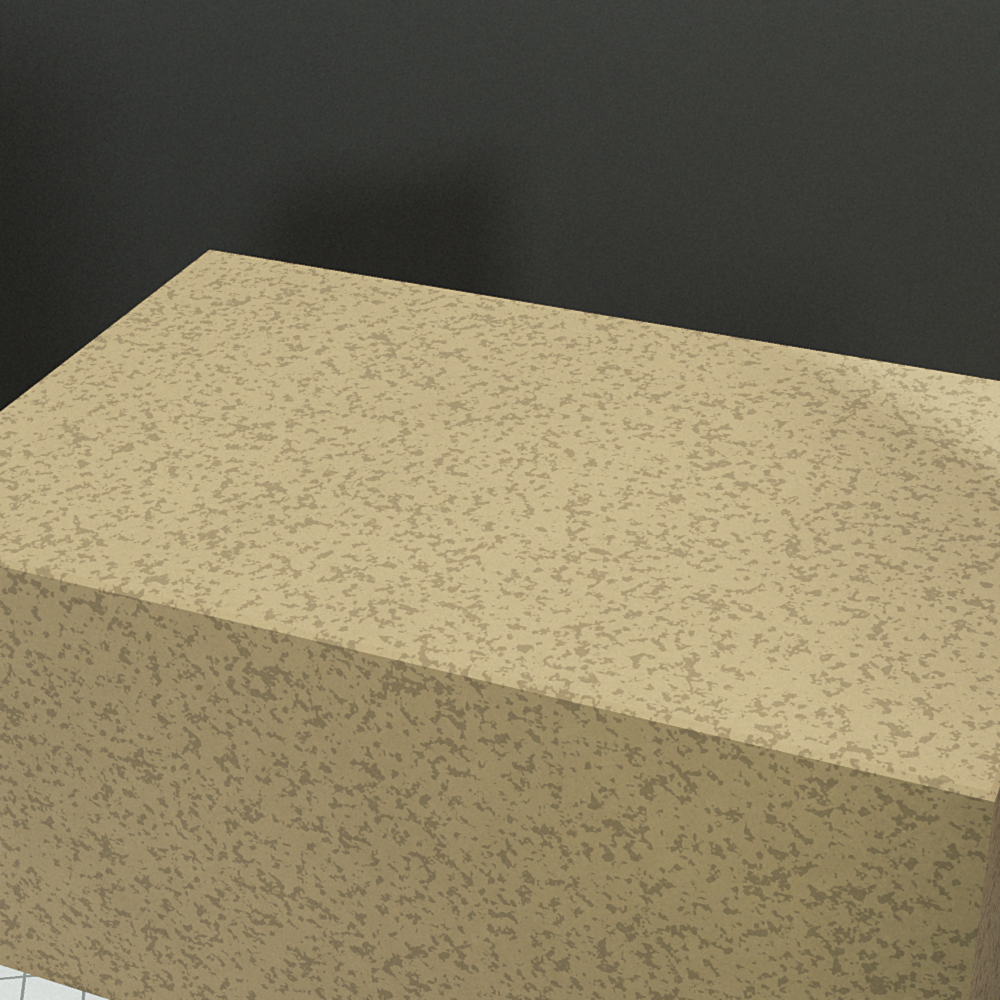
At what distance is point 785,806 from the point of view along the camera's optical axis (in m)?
0.271

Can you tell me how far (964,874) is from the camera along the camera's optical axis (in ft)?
0.869

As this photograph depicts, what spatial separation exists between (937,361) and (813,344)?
0.052 metres

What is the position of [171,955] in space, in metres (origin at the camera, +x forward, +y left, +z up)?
(0.339, 0.054, -0.075)

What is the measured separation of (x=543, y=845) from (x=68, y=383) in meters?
0.125

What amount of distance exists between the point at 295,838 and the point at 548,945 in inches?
1.66

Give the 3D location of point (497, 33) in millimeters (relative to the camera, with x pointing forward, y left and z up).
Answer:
(719, 1, 164)

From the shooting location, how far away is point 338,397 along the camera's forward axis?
0.351 m

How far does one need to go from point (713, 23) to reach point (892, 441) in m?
0.423

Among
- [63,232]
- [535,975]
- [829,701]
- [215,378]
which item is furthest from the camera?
[63,232]

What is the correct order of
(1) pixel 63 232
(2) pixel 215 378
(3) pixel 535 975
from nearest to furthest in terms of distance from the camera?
(3) pixel 535 975 → (2) pixel 215 378 → (1) pixel 63 232

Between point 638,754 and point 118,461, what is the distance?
107 mm

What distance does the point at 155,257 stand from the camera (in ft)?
2.455

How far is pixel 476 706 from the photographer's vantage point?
0.933 ft

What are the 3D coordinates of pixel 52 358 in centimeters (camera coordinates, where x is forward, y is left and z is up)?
(76.5, 16.7, 5.3)

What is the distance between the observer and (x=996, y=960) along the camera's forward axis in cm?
30.6

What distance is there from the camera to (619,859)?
28.8 centimetres

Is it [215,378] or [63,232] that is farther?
[63,232]

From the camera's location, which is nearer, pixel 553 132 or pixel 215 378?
pixel 215 378

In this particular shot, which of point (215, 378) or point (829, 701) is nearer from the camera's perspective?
point (829, 701)

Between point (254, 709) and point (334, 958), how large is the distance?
4.7 centimetres

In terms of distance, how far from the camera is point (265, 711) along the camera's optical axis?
0.302 meters

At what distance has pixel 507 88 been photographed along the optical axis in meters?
0.729
